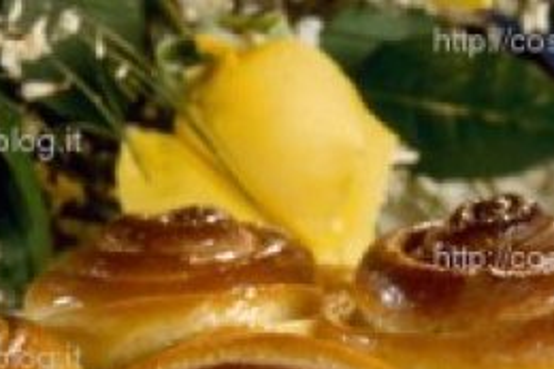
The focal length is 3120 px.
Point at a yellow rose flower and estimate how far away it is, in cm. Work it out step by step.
Position in the image: (269, 148)
Edges: (131, 131), (390, 165)
Apparent size = √((390 - 131)² + (165 - 131)²) = 261 px
Actual size ≈ 6.2 cm
Distance = focal length × actual size / apparent size = 3120 × 6.2 / 261 = 74.1 cm
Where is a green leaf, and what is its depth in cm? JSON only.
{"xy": [469, 109], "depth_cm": 80.3}
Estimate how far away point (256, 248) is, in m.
0.62
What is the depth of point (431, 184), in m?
0.81
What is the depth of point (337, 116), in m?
0.74
